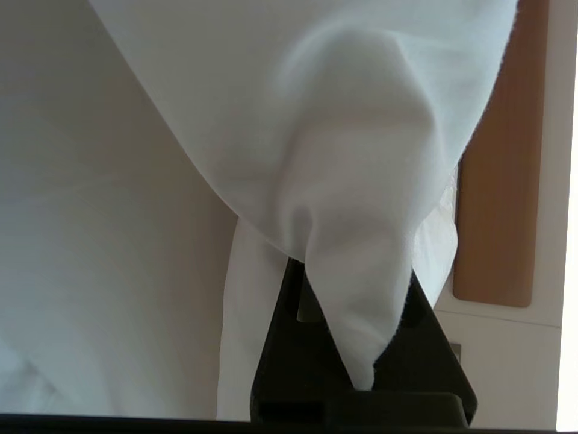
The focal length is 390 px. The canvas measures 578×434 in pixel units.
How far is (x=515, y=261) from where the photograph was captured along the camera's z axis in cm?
120.2

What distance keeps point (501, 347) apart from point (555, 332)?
165 mm

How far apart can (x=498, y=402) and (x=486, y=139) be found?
856mm

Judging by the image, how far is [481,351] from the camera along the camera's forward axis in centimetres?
125.0

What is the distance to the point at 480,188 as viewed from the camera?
123.0cm

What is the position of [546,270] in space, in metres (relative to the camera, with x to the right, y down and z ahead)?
(0.807, 0.167, 1.175)

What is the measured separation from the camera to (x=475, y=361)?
4.123ft

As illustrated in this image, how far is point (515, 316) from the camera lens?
1212 millimetres

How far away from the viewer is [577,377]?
116.9cm

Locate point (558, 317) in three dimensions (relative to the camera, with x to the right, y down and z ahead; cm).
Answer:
(84.5, 31.6, 117.3)

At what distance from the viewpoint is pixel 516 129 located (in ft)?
3.87

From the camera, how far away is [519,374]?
3.993 ft

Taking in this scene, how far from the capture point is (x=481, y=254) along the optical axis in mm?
1241

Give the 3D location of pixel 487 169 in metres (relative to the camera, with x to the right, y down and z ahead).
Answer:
(0.635, -0.151, 1.218)

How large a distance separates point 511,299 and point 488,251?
0.17m
